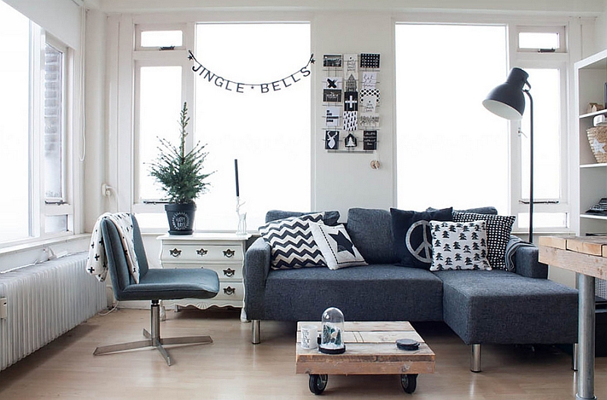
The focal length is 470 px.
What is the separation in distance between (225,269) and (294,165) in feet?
3.51

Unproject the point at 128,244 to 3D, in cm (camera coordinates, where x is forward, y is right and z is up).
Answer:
(291, -108, -28)

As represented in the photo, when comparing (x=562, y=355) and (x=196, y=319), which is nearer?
(x=562, y=355)

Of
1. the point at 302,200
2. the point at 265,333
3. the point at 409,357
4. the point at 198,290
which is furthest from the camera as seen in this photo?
the point at 302,200

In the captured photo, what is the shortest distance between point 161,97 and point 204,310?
73.1 inches

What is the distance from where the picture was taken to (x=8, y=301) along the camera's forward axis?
241 cm

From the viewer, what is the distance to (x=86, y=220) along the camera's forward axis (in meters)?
3.94

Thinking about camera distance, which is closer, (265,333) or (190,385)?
(190,385)

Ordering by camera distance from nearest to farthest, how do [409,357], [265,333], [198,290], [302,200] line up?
[409,357]
[198,290]
[265,333]
[302,200]

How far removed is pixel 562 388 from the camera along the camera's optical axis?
239cm

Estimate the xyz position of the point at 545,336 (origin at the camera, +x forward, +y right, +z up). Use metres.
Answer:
(2.58, 1.32, -0.75)

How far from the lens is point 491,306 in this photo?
257 cm

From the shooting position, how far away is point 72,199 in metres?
3.74

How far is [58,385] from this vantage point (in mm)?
2418

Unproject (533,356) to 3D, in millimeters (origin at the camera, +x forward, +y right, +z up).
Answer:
(2875, 1395, -950)

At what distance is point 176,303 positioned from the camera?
362 cm

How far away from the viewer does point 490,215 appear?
347 centimetres

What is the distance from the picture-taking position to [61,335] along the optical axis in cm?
319

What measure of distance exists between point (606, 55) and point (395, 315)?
243 centimetres

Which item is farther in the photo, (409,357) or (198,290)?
(198,290)

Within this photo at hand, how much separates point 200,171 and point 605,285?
10.7 feet

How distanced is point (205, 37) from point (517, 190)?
2.99 m

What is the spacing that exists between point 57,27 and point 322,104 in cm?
207
